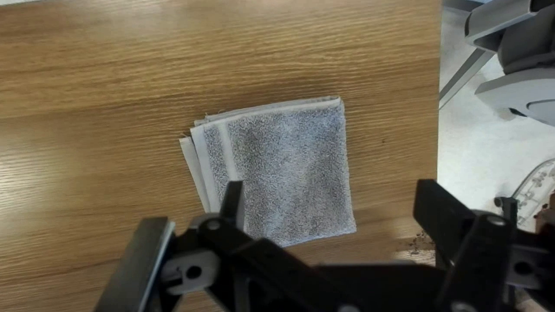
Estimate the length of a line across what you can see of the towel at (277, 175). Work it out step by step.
Physical size ≈ 17.3 cm
Edge pixels: (197, 188), (347, 164)
Size in the image = √((347 - 197)² + (188 - 164)²) = 152 px
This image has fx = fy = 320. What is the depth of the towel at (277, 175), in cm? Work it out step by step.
Depth = focal length · physical size / size in the image = 320 · 17.3 / 152 = 36.4 cm
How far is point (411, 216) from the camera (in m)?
0.405
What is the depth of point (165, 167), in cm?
36.5
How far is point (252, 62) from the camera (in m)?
0.338
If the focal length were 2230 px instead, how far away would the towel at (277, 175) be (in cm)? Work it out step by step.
Depth = focal length · physical size / size in the image = 2230 · 17.3 / 152 = 253.8 cm
